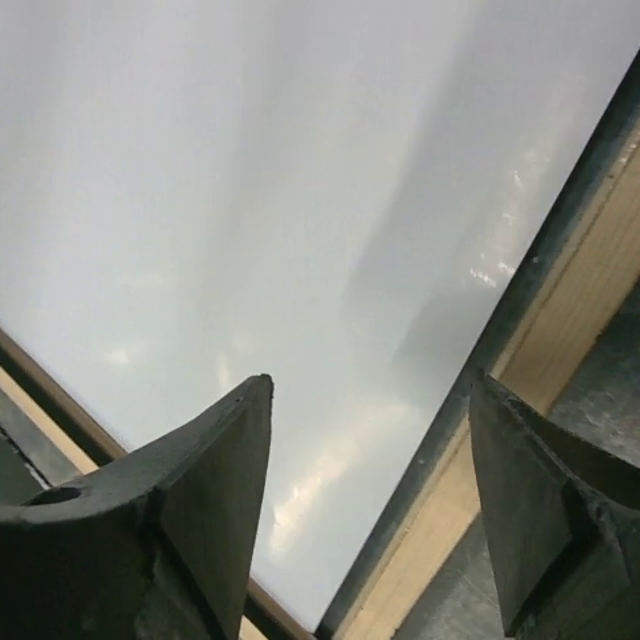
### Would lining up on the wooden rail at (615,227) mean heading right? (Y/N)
Y.

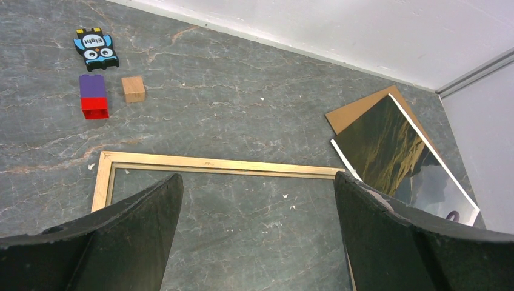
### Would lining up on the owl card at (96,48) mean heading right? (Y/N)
N.

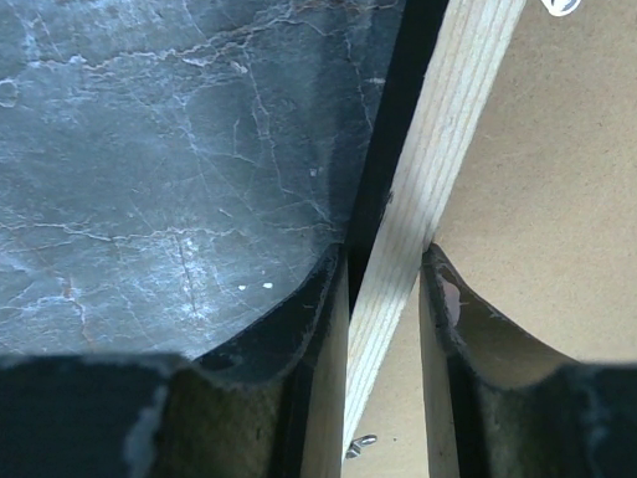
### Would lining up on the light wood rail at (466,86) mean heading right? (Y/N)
Y.

